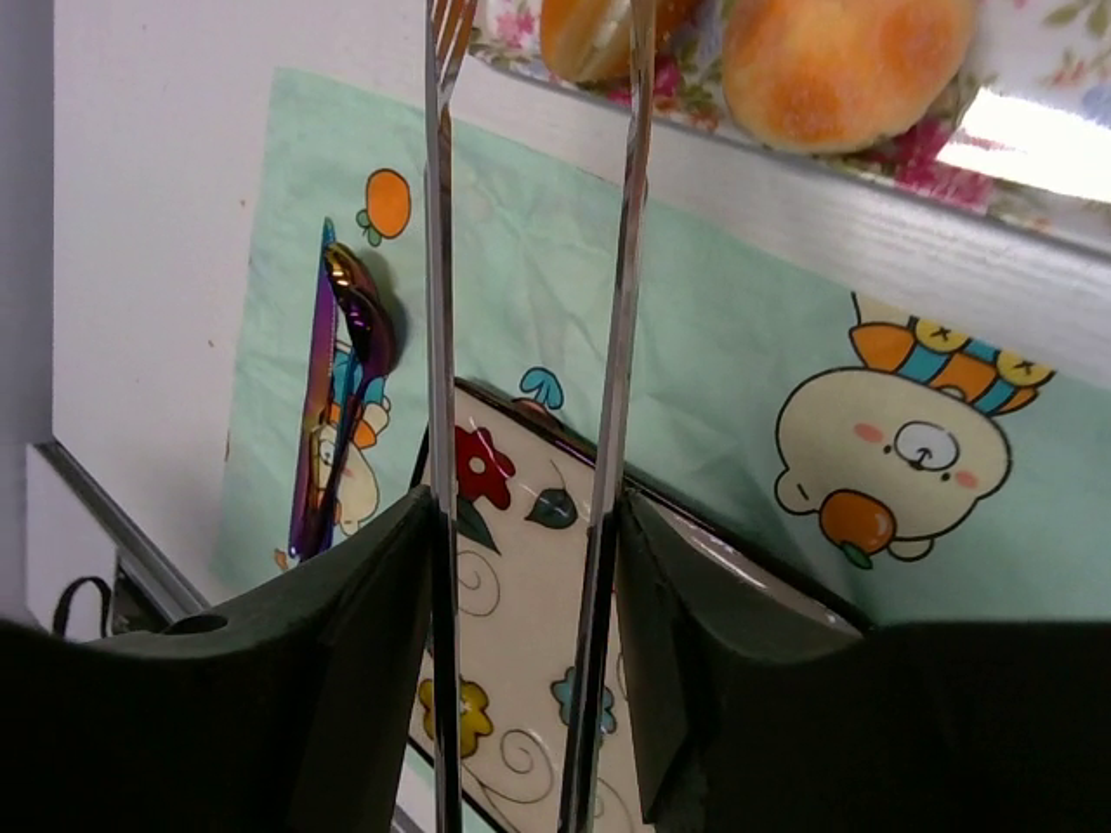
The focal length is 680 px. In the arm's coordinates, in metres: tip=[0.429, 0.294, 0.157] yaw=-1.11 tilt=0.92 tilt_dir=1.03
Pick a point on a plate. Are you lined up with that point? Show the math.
Plate: pixel (1009, 148)
Where the gripper would land if lowered straight down: (742, 428)
Gap right in the picture ≈ 0.078 m
Gap up in the picture ≈ 0.091 m
Picture right, in the arm's axes = (cos(yaw), sin(yaw)) = (cos(-1.11), sin(-1.11)) = (0.445, -0.896)
Picture up, in the arm's axes = (-sin(yaw), cos(yaw)) = (0.896, 0.445)
Move = gap right × picture right + gap up × picture up = 0.078 × (0.445, -0.896) + 0.091 × (0.896, 0.445) = (0.116, -0.029) m
Target = tip + move = (0.429, 0.294) + (0.116, -0.029) = (0.545, 0.265) m
Length of the move = √(0.116² + (-0.029)²) = 0.120 m
Lined up (within 0.02 m)? 0.120 ≥ 0.02, so no
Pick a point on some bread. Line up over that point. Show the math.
Bread: pixel (823, 77)
Where the gripper would land if lowered straight down: (742, 428)
Gap right in the picture ≈ 0.035 m
Gap up in the picture ≈ 0.107 m
Picture right, in the arm's axes = (cos(yaw), sin(yaw)) = (cos(-1.11), sin(-1.11)) = (0.445, -0.896)
Picture up, in the arm's axes = (-sin(yaw), cos(yaw)) = (0.896, 0.445)
Move = gap right × picture right + gap up × picture up = 0.035 × (0.445, -0.896) + 0.107 × (0.896, 0.445) = (0.111, 0.016) m
Target = tip + move = (0.429, 0.294) + (0.111, 0.016) = (0.540, 0.310) m
Length of the move = √(0.111² + 0.016²) = 0.112 m
Lined up before moving (within 0.02 m)? 0.112 ≥ 0.02, so no
